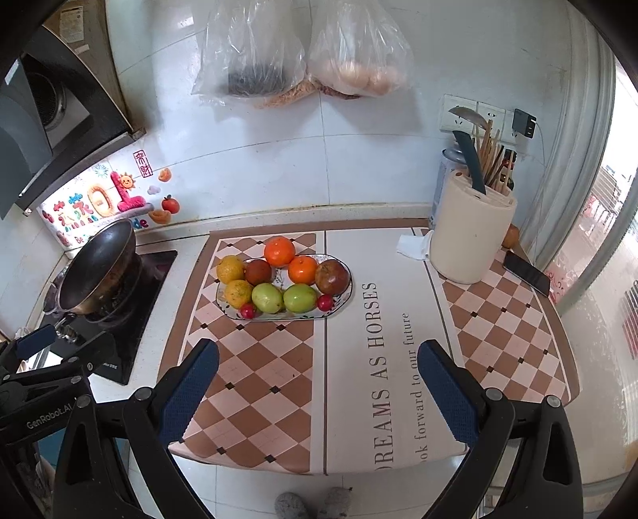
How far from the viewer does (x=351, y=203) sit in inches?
24.41

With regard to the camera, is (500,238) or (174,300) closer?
(500,238)

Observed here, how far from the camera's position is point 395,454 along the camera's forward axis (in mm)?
284

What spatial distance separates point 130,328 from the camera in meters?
0.468

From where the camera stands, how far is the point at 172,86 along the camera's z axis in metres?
0.352

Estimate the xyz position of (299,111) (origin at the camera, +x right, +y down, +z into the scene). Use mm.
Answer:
(-38, -331, 436)

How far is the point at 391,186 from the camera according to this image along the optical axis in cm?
57.6

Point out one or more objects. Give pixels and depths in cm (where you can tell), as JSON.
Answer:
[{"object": "patterned oval plate", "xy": [342, 295], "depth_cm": 46.9}, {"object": "cream utensil holder", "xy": [471, 236], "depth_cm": 39.1}, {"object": "black wok", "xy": [97, 265]}, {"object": "phone", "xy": [526, 274], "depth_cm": 45.8}]

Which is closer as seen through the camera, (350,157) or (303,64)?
(303,64)

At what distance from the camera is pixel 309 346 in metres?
0.426

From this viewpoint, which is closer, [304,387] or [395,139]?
[304,387]

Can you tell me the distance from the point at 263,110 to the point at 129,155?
392 millimetres

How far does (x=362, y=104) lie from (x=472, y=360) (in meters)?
0.545

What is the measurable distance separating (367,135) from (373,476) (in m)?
0.643

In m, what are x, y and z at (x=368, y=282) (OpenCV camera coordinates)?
(0.107, 0.023, 0.509)

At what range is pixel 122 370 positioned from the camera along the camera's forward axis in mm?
393

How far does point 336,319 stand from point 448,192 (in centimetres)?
32.6

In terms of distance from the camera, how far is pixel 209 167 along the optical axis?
1.731 feet
